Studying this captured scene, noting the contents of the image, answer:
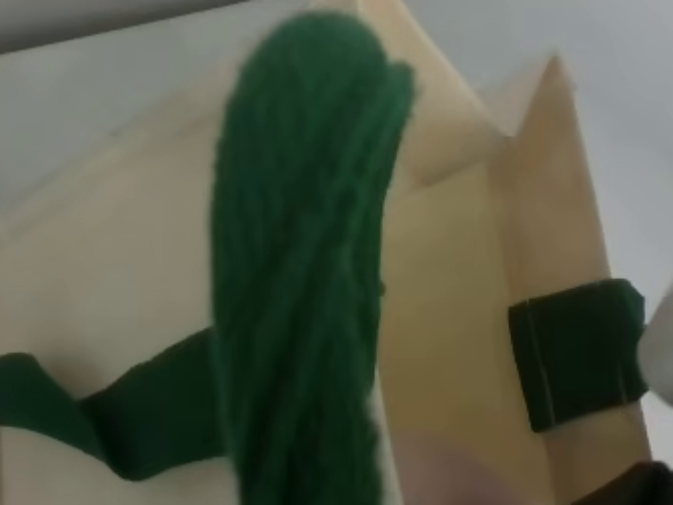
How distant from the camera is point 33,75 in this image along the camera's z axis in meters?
0.54

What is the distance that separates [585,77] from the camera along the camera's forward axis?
55.4 centimetres

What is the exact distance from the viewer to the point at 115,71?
54.0 cm

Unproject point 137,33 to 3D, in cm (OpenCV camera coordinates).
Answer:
(-9.0, -9.9, 54.7)

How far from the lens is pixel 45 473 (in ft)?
1.49

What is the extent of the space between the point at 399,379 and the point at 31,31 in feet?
0.91

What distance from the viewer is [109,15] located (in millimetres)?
601

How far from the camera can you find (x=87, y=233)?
470mm

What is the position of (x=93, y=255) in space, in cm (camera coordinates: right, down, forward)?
(-9.4, 0.1, 46.5)

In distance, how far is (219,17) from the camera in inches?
21.76

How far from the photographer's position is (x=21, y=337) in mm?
475

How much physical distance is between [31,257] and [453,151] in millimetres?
173

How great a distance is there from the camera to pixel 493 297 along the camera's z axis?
1.526 feet

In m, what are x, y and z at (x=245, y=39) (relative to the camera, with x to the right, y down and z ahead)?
(-0.041, -0.096, 0.551)
